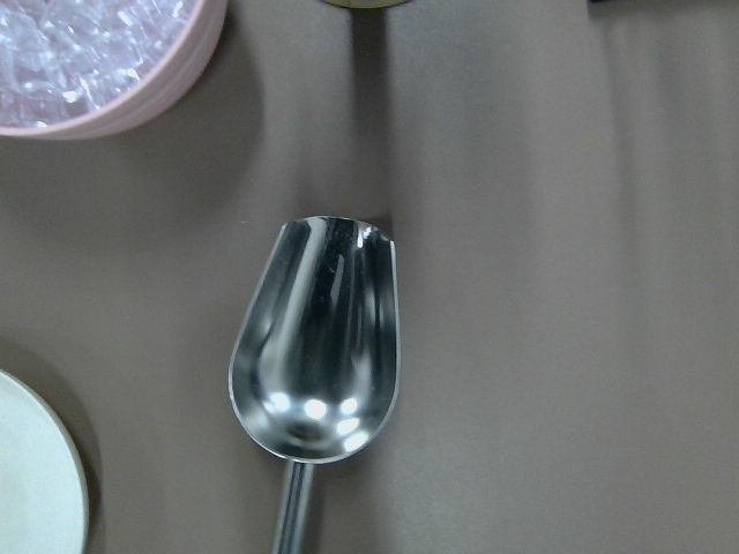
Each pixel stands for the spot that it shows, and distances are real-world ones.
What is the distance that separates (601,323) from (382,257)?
14.1 cm

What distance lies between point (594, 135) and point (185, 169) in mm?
259

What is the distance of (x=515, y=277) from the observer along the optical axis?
0.332 metres

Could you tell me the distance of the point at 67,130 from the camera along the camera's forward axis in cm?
27.0

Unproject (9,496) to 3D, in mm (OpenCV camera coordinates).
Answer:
(-234, 144, 343)

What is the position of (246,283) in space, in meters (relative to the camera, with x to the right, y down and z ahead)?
(-0.080, 0.005, 0.343)

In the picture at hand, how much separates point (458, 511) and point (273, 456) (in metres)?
0.122

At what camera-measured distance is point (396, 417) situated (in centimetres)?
33.6

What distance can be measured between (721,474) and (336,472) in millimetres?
235

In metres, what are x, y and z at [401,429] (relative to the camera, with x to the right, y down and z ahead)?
(0.019, 0.097, 0.335)

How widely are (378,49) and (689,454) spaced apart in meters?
0.316

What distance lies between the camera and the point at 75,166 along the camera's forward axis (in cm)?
35.2

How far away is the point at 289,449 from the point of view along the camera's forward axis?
0.290 meters

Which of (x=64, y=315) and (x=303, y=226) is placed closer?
(x=303, y=226)

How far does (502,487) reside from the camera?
13.02 inches

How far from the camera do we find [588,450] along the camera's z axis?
0.328 m

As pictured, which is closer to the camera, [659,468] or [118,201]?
[659,468]

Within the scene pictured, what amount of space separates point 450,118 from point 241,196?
0.142 metres

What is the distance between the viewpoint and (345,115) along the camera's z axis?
33.9cm

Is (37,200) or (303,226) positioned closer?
(303,226)

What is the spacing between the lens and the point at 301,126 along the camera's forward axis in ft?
1.119
